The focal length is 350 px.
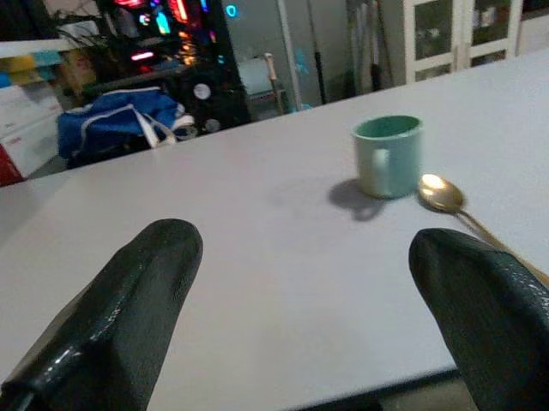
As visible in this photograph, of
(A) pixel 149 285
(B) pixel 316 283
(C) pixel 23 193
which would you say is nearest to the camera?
(A) pixel 149 285

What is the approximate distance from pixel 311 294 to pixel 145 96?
828mm

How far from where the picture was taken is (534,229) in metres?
0.307

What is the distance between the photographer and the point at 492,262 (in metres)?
0.071

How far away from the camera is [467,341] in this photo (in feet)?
0.252

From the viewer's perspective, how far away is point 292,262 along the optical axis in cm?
34.3

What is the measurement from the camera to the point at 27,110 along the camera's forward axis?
3.110 ft

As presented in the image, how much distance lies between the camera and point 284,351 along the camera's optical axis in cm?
25.5

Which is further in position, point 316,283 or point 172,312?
point 316,283

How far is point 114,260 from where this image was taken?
0.072m

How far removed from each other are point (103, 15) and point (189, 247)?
1.473 meters

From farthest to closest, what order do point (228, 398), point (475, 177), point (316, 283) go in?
point (475, 177)
point (316, 283)
point (228, 398)

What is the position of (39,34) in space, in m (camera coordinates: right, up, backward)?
(-0.735, 0.528, -1.049)

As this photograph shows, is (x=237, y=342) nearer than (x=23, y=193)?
Yes

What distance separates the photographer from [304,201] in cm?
44.1

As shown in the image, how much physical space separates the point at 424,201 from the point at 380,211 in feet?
0.160

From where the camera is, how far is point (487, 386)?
0.070 meters

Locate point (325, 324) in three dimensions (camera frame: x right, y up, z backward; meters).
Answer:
(0.037, -0.092, -0.269)

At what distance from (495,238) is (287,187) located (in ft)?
0.852

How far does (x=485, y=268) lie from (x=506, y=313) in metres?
0.011

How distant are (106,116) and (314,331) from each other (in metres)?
0.811

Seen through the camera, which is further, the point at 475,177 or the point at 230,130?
the point at 230,130

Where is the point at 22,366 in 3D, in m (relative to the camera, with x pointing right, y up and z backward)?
(-0.039, -0.025, -0.053)
